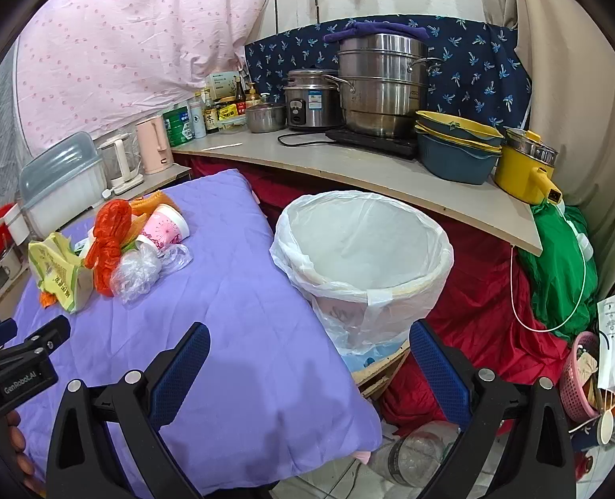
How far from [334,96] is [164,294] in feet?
2.788

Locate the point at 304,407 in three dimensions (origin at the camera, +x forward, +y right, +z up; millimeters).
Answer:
(193, -3, -146)

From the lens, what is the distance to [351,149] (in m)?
0.667

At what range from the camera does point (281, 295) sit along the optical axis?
0.999 ft

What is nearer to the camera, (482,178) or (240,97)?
(482,178)

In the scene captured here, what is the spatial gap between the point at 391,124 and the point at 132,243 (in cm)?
67.1

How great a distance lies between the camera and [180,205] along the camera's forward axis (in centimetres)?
51.3

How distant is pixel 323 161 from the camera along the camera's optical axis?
1.890 feet

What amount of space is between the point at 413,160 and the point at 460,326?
19.41 inches

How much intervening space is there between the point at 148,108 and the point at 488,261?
1.428 metres

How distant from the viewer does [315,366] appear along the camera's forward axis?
229mm

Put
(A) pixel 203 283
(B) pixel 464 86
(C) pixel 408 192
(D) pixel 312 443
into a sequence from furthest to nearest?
1. (B) pixel 464 86
2. (C) pixel 408 192
3. (A) pixel 203 283
4. (D) pixel 312 443

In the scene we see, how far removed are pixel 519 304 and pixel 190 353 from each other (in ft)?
2.267

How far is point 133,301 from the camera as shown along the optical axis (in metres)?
0.287

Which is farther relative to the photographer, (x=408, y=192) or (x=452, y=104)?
(x=452, y=104)

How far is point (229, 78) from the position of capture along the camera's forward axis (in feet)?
3.650

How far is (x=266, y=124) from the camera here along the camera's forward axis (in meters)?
0.914

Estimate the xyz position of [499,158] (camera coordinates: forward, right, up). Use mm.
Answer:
(454, 487, 238)

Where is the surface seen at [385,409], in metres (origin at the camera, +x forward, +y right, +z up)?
(0.711, 0.276, -0.570)

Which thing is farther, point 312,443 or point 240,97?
point 240,97

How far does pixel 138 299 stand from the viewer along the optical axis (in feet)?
0.953

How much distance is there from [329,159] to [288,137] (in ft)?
1.034

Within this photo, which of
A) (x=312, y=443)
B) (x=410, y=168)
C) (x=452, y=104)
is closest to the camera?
(x=312, y=443)
